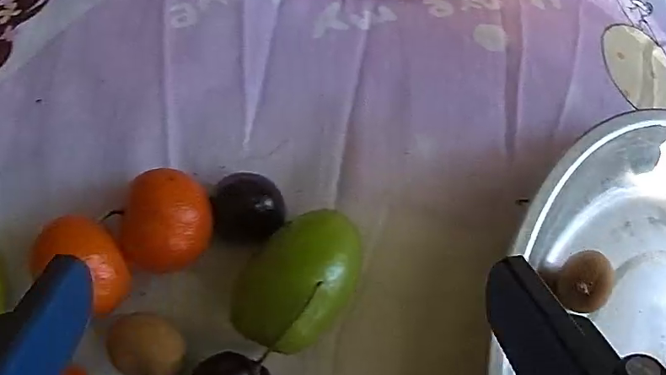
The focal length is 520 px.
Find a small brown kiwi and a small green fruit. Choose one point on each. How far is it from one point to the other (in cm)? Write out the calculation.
Small brown kiwi: at (145, 348), depth ≈ 15.2 cm
Small green fruit: at (295, 286), depth ≈ 15.7 cm
Difference across the image ≈ 5.3 cm
Depth difference = 15.7 - 15.2 = 0.5 cm
Total distance = sqrt(difference across the image^2 + depth difference^2) = sqrt(5.3^2 + 0.5^2) = 5.3 cm
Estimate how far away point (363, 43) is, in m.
0.24
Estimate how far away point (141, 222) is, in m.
0.16
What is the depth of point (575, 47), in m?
0.25
